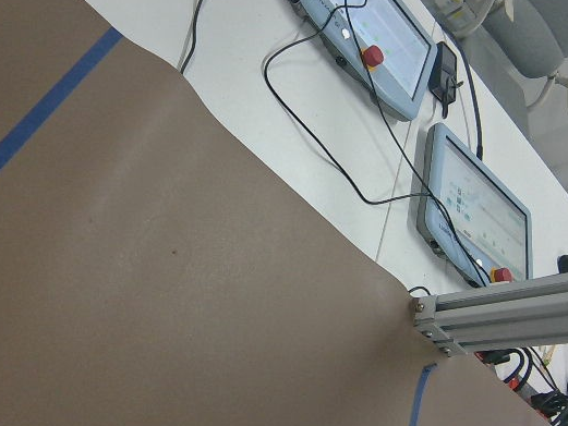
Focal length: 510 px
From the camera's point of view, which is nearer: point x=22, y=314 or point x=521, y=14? Point x=22, y=314.
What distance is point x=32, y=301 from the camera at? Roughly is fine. 0.28 m.
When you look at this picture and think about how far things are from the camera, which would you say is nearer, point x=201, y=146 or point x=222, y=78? Point x=201, y=146.
